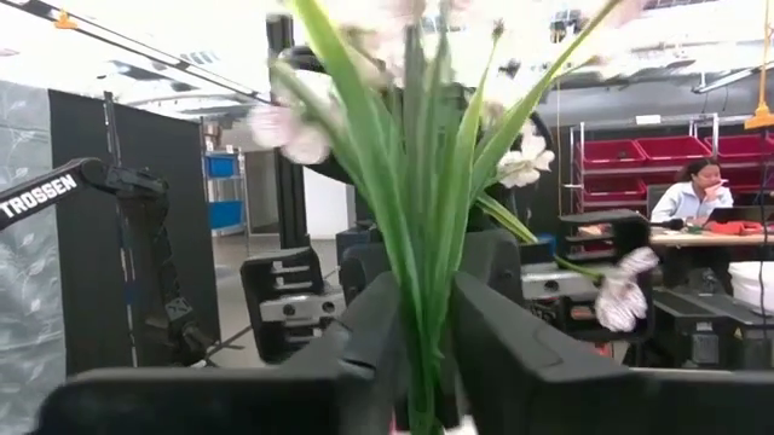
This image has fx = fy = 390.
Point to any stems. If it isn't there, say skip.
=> (x=422, y=326)
